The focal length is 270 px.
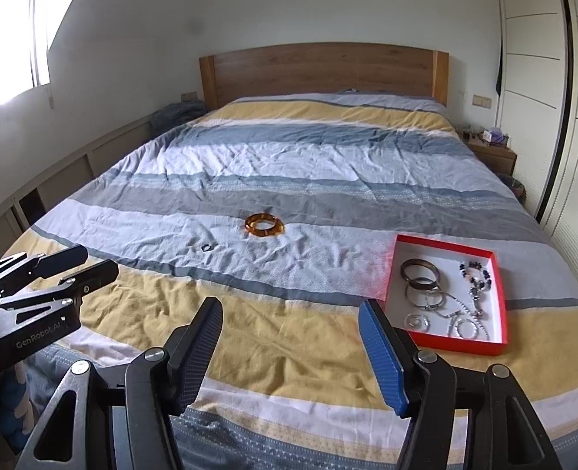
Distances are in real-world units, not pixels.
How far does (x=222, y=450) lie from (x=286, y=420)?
0.280ft

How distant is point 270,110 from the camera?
1.49 meters

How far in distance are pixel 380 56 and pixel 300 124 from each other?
879 mm

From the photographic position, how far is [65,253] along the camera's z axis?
176 millimetres

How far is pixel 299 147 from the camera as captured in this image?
1.04 meters

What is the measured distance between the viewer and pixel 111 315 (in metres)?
0.40

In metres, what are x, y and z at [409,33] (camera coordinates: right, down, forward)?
(0.844, -1.413, 1.345)

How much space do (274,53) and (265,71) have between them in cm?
15.4

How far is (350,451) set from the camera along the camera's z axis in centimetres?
22.1

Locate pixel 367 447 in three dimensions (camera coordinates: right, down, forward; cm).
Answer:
(8.8, 24.0, 22.3)

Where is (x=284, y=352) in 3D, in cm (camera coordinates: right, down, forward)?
(-0.7, 16.3, 34.8)

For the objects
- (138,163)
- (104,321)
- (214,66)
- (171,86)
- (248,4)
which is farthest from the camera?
(171,86)

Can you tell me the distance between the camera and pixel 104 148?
4.947 feet

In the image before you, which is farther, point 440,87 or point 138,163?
point 440,87

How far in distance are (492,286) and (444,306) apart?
0.369 feet

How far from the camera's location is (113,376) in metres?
0.07

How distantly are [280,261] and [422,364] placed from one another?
0.43 metres

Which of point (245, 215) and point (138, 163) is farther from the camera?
point (138, 163)

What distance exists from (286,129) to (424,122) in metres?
0.78

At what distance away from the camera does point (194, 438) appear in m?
0.23

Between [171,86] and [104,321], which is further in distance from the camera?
[171,86]

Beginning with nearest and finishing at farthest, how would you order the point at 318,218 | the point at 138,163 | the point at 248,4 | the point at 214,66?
the point at 318,218, the point at 138,163, the point at 248,4, the point at 214,66

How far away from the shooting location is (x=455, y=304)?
37.8cm
